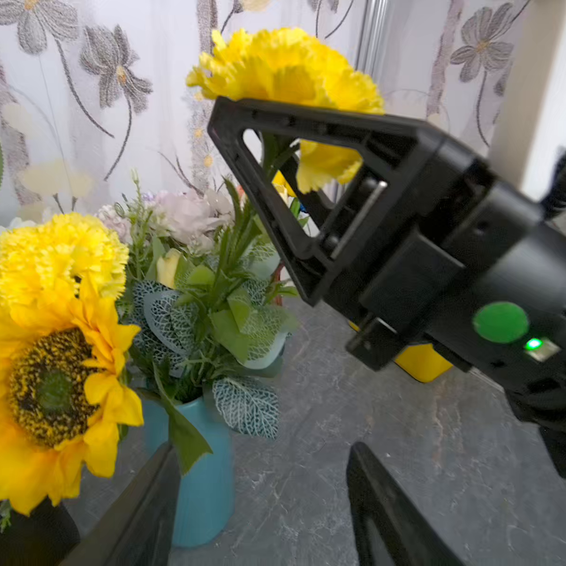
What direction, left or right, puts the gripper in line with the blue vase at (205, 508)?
left
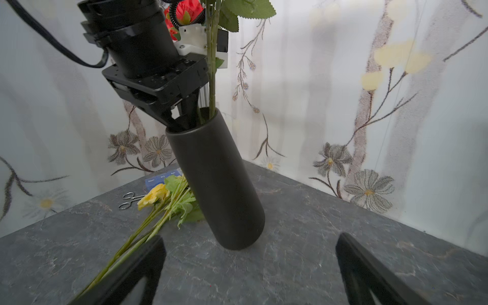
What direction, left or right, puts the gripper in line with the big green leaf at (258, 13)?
right
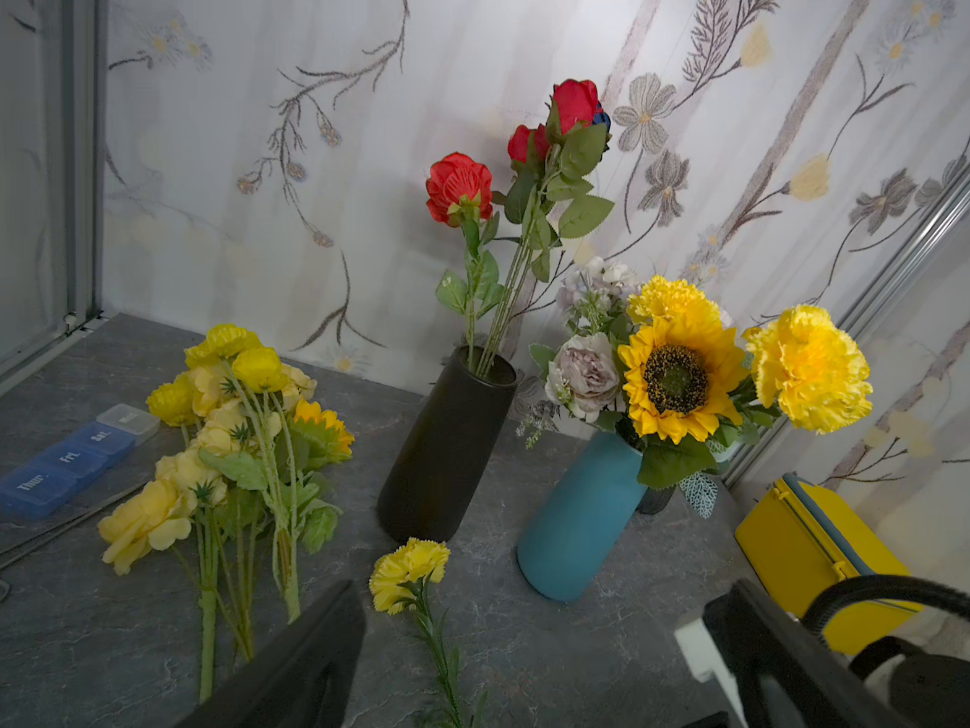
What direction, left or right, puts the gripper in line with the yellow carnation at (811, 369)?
right
